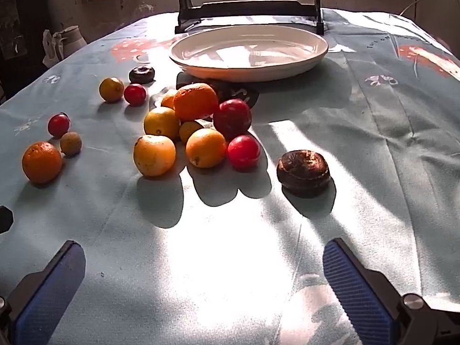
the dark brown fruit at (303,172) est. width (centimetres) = 4.3
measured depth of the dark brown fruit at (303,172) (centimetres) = 21.0
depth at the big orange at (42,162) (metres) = 0.261
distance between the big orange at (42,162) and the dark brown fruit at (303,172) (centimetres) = 24.7
